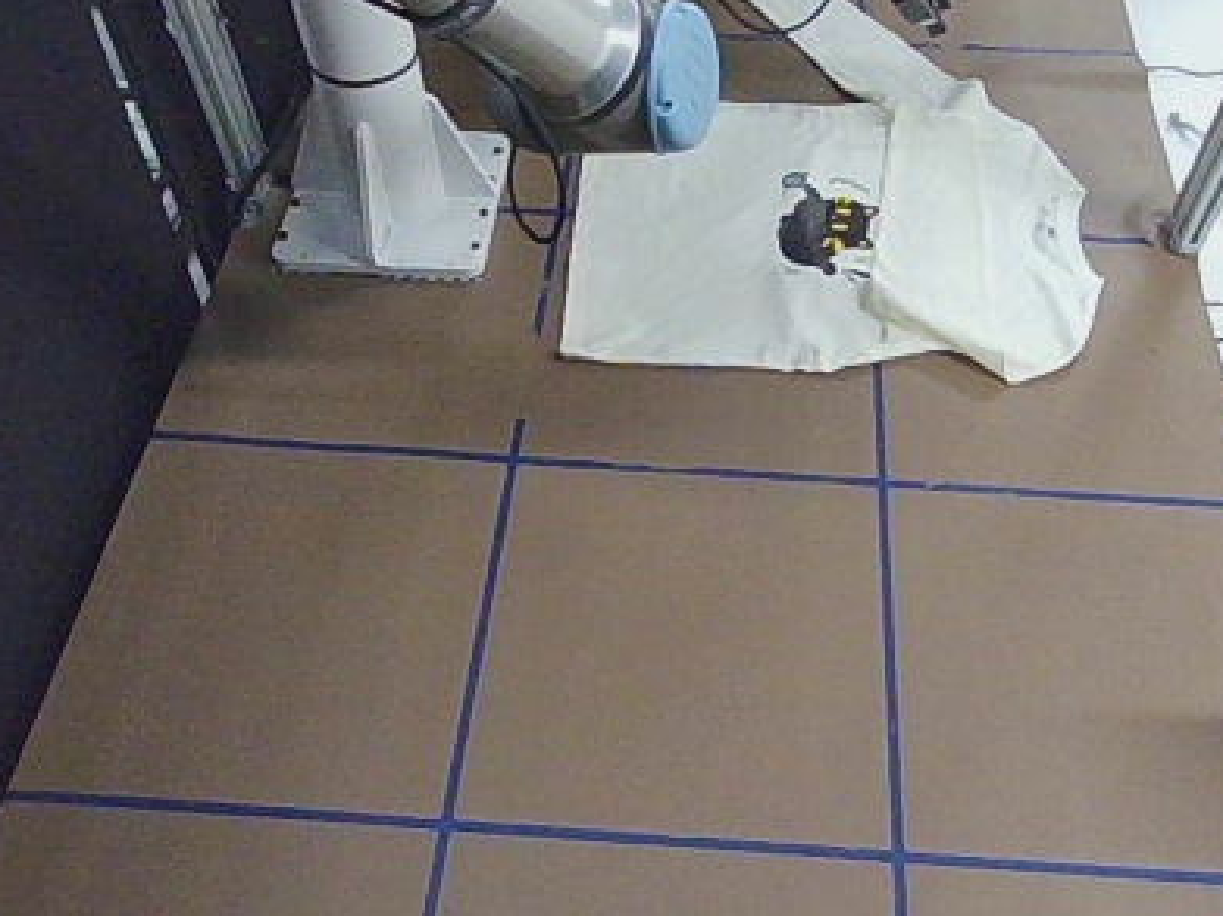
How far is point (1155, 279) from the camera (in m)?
1.410
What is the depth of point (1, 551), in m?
1.086
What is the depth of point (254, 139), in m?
1.406
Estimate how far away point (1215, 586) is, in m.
1.161
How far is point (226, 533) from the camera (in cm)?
119.5
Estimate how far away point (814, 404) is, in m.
1.299
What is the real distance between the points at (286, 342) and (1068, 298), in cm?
92.9
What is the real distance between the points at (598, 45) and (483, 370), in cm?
52.8
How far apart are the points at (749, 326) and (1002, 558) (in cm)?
40.3
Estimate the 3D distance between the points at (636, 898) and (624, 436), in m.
0.502
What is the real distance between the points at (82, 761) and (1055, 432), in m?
1.038
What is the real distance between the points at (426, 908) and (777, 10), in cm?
136.8
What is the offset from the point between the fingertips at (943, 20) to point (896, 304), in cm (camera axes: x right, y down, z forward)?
-6.7, 35.6, -5.1
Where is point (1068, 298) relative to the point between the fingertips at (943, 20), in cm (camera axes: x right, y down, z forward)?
14.5, 34.3, -2.1
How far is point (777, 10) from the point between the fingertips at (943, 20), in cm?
39.5
